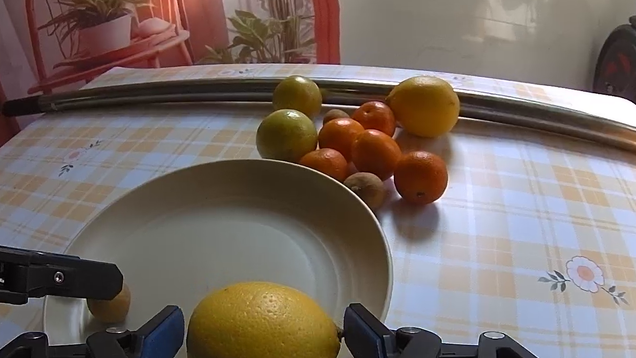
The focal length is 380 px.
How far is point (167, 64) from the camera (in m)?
0.980
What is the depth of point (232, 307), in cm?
12.0
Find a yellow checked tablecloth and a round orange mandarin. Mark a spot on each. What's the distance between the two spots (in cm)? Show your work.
Yellow checked tablecloth: at (511, 223), depth ≈ 22.8 cm
Round orange mandarin: at (421, 177), depth ≈ 23.7 cm
Gap across the image ≈ 7.5 cm
Depth gap = 23.7 - 22.8 = 0.9 cm
Total distance = √(gap across the image² + depth gap²) = √(7.5² + 0.9²) = 7.6 cm
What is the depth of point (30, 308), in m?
0.234
